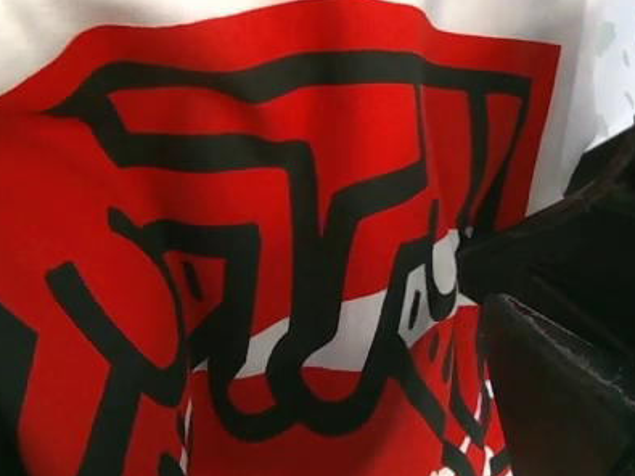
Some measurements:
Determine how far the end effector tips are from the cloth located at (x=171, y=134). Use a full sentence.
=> The Euclidean distance from the gripper fingertips to the cloth located at (x=171, y=134) is 5.3 cm.
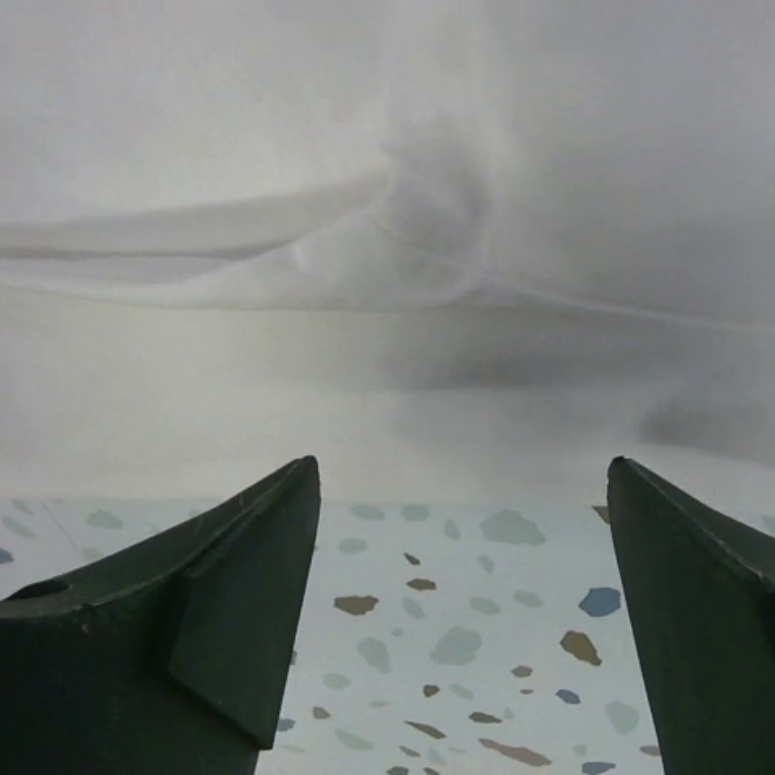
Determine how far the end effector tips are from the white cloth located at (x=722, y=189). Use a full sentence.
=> The Euclidean distance from the gripper fingertips to the white cloth located at (x=722, y=189) is 8.3 cm.
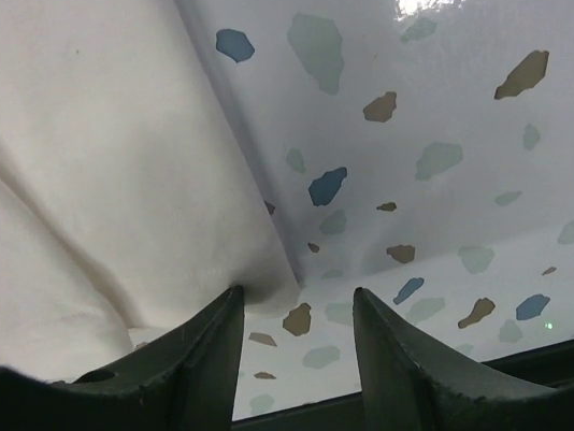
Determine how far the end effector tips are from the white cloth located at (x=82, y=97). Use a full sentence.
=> The Euclidean distance from the gripper fingertips to the white cloth located at (x=82, y=97) is 9.1 cm.
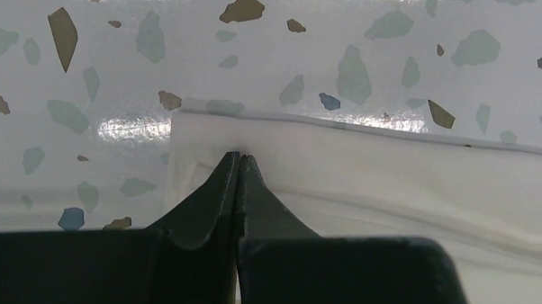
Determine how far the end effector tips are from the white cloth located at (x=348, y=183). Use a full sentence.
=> The Euclidean distance from the gripper fingertips to the white cloth located at (x=348, y=183) is 5.8 cm.
